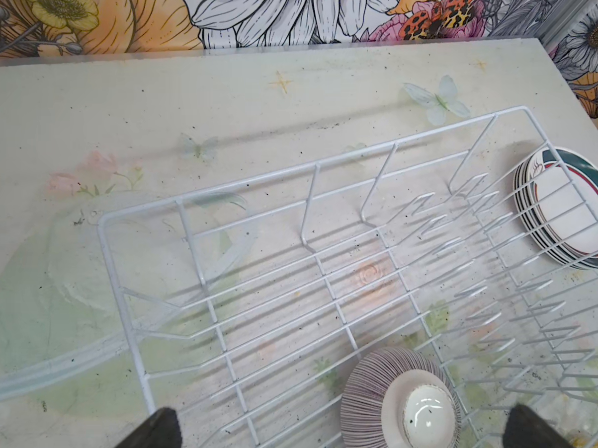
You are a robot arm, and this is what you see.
Query: i need the depth for the point at (444, 110)
Round it. Reply in plain English.
Result: Somewhere near 51 centimetres.
Query: So how far away from us is the point at (506, 38) in this picture? Round it. Reply in plain English.
Result: Close to 66 centimetres.
Query: Camera distance of the point at (247, 257)? Round it. Reply in plain English.
Result: It's about 36 centimetres away.
Query: How far is it from the point at (482, 307) over to the point at (444, 110)? Round it. Reply in plain English.
Result: roughly 29 centimetres
Query: is the point at (352, 218) nearer to camera compared to the point at (4, 385)
Result: no
